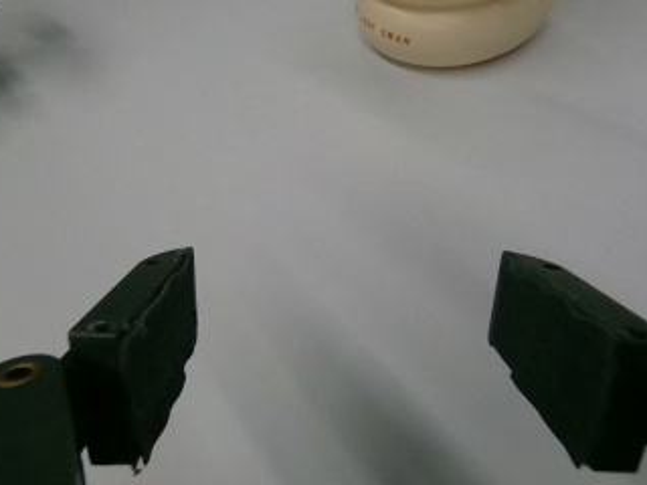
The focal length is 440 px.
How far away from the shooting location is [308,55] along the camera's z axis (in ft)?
0.847

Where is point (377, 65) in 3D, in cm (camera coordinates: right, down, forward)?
(2.9, -9.7, 24.2)

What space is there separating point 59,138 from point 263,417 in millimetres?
216

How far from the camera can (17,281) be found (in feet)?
0.638

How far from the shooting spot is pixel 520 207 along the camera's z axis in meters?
0.174

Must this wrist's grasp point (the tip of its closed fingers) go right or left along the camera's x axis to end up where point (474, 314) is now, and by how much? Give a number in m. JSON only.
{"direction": "right", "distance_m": 0.048}

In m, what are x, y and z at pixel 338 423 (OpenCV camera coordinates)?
(0.005, 0.057, 0.138)

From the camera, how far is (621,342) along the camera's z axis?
0.066 meters

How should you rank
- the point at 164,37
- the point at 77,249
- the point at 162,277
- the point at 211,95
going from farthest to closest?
1. the point at 164,37
2. the point at 211,95
3. the point at 77,249
4. the point at 162,277

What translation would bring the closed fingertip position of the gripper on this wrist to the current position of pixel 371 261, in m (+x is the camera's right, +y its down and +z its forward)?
(0.015, 0.001, 0.058)

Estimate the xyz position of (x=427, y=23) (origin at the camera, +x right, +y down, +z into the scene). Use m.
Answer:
(0.049, -0.105, 0.211)

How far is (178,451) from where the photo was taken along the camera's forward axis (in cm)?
14.0

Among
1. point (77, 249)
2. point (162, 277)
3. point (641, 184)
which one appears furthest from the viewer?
point (77, 249)

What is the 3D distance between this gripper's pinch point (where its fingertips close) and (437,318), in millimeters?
57

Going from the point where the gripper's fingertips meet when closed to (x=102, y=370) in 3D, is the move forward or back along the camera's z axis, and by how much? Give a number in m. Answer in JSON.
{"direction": "back", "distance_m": 0.049}

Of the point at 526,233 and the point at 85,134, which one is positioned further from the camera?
the point at 85,134

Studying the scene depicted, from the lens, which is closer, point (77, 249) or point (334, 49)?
point (77, 249)

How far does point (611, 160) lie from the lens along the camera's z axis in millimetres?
181

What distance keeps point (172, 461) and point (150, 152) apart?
158 mm

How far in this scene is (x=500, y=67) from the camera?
225 mm

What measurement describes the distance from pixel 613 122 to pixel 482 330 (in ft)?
0.381

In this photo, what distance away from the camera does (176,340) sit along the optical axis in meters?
0.082

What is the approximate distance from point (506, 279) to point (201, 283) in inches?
4.80

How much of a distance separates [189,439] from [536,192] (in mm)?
157

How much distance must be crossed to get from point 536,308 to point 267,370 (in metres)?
0.095

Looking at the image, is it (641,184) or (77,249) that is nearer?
(641,184)

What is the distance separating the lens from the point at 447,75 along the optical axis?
227mm
